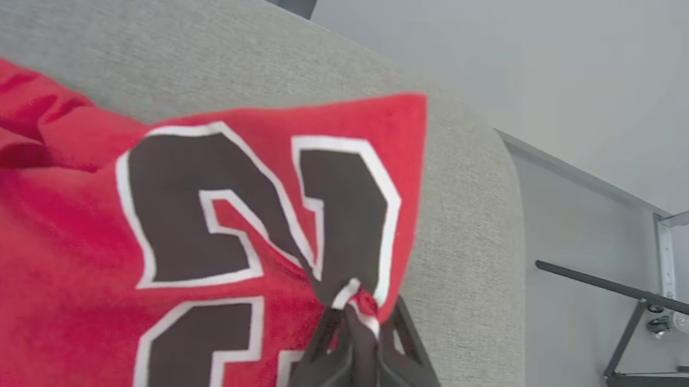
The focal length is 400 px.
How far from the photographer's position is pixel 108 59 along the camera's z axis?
0.686 ft

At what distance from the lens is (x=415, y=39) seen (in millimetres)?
547

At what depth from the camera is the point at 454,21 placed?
1.701 feet

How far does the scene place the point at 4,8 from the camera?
8.40 inches
